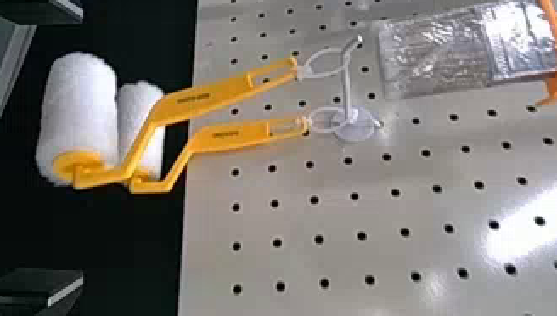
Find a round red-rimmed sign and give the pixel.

I can't find the round red-rimmed sign in this picture.

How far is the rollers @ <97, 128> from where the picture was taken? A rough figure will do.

roughly 21cm

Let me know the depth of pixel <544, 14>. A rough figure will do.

roughly 21cm

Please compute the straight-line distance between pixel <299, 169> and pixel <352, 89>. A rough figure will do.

roughly 9cm

